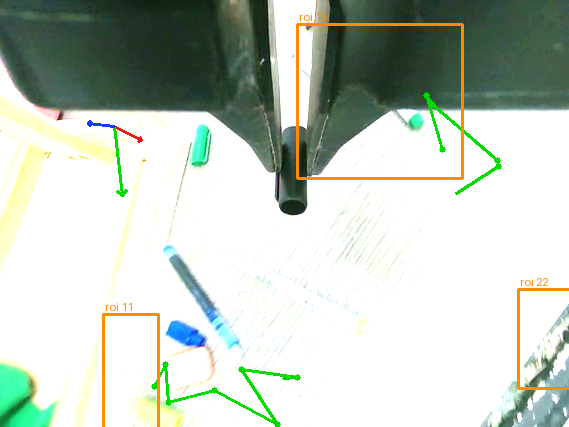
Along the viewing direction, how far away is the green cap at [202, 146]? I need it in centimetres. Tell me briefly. The green cap at [202, 146] is at a depth of 33.3 centimeters.
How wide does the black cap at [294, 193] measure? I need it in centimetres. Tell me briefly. The black cap at [294, 193] measures 1.0 centimeters across.
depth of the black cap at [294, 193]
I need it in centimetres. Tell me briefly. The black cap at [294, 193] has a depth from the camera of 13.1 centimeters.
